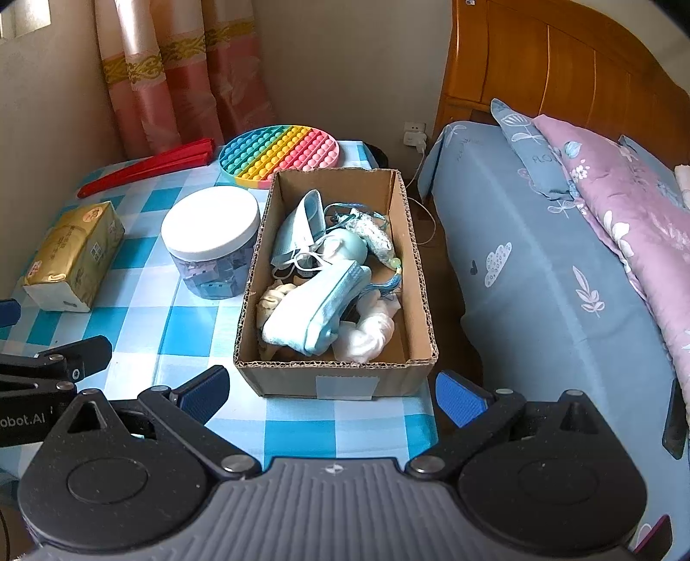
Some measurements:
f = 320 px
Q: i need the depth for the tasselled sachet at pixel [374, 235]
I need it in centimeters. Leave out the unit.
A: 29.8
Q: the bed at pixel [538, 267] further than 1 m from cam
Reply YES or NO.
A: NO
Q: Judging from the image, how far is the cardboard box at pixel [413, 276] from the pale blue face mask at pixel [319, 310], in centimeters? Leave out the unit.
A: 8.7
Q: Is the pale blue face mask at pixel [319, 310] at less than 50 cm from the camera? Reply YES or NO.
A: YES
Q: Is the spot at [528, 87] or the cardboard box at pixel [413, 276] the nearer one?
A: cardboard box at pixel [413, 276]
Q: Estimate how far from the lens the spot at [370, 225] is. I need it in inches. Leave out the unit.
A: 11.9
